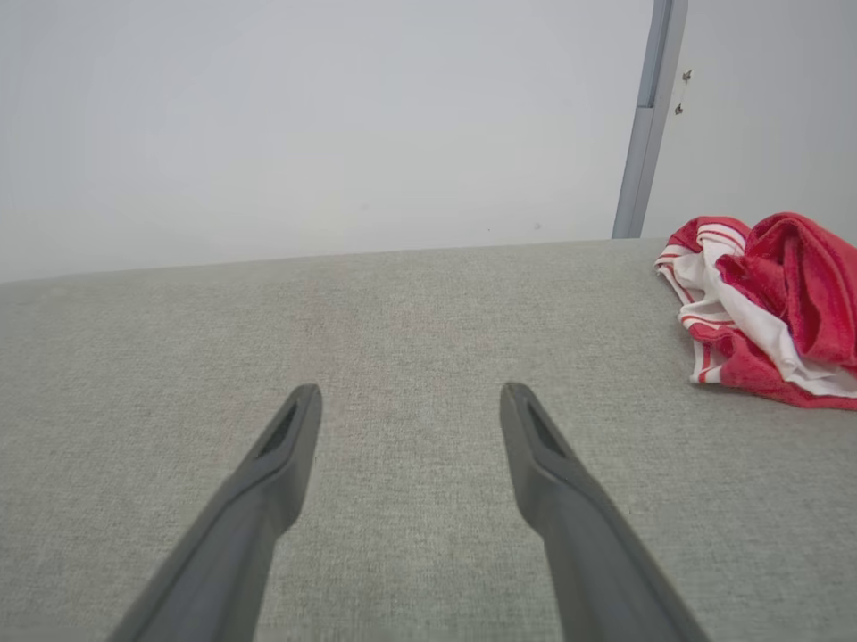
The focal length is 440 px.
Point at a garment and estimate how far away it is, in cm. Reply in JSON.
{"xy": [812, 313], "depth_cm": 22.0}
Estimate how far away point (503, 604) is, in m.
0.161
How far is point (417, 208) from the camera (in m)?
0.589
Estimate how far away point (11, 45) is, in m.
0.479
